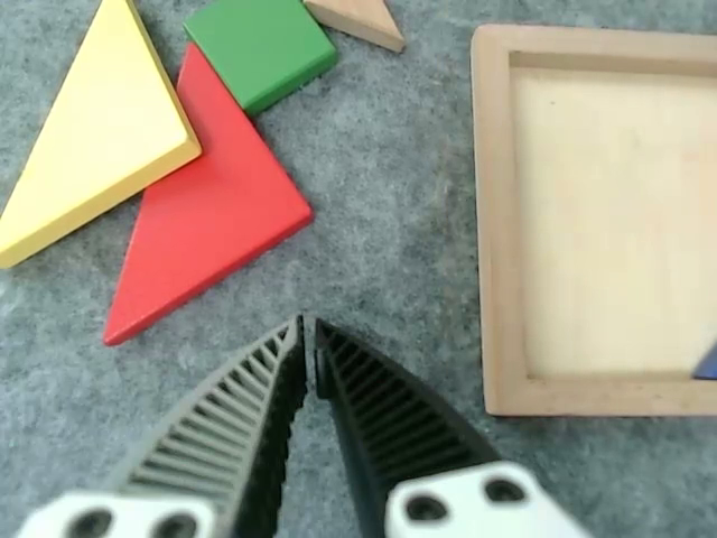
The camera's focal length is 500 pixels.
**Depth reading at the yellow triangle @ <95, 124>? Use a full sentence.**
Looking through the camera, the yellow triangle @ <95, 124> is about 142 mm away.

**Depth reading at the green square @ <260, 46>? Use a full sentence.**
Looking through the camera, the green square @ <260, 46> is about 156 mm away.

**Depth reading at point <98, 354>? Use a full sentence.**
Looking through the camera, point <98, 354> is about 144 mm away.

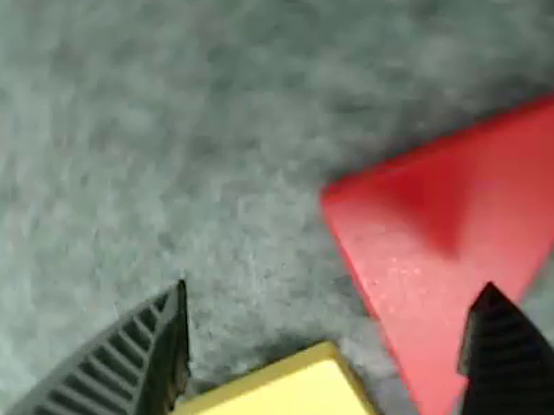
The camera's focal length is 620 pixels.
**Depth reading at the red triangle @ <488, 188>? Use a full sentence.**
Looking through the camera, the red triangle @ <488, 188> is about 140 mm away.

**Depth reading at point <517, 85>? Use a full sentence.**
Looking through the camera, point <517, 85> is about 133 mm away.

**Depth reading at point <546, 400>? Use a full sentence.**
Looking through the camera, point <546, 400> is about 92 mm away.

